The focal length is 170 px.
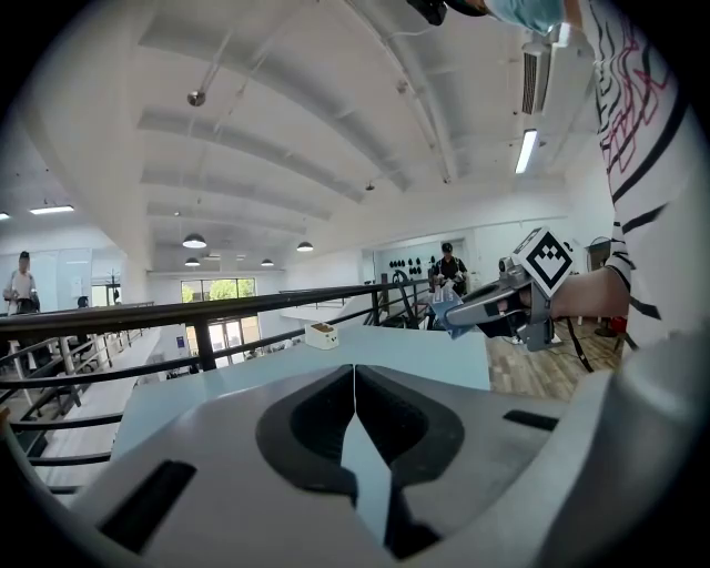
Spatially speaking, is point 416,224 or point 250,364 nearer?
point 250,364

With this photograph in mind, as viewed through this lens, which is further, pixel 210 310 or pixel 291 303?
pixel 291 303

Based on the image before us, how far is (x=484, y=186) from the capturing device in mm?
3264

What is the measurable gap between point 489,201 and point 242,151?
5.557m

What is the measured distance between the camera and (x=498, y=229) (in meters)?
3.246

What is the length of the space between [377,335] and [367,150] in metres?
3.508

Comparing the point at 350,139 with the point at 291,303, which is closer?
the point at 291,303

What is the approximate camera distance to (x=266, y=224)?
201.57 inches

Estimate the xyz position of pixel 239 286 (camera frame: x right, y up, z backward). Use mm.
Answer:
(-4258, -94, -5481)

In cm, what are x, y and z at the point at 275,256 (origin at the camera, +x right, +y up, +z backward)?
(-322.0, 112.5, -643.7)

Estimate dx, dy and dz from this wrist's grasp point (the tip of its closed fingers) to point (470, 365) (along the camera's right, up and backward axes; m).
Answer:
(0.367, -0.209, -0.335)

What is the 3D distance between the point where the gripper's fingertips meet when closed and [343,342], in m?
0.762

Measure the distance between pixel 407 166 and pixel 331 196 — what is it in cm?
243.5

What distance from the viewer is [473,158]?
2712mm

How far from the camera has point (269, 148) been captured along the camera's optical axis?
2621 millimetres

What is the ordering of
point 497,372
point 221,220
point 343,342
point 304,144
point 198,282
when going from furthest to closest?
point 198,282
point 221,220
point 304,144
point 497,372
point 343,342

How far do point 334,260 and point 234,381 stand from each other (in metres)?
5.573

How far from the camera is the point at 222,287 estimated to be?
5.131 m

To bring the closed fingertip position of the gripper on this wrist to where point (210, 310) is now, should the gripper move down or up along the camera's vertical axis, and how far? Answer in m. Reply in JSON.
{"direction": "down", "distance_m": 0.052}

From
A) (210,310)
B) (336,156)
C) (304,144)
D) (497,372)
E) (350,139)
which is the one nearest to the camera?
(210,310)

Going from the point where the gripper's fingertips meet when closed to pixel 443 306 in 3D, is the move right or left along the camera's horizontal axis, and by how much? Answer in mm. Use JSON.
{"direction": "right", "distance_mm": 133}

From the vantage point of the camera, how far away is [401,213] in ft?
15.253

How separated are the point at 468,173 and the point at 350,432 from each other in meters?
5.254

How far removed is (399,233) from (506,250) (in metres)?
2.859

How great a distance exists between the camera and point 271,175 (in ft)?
11.098

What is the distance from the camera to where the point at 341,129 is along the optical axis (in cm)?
219.2

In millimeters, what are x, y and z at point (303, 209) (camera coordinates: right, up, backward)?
(-1649, 2436, -5030)
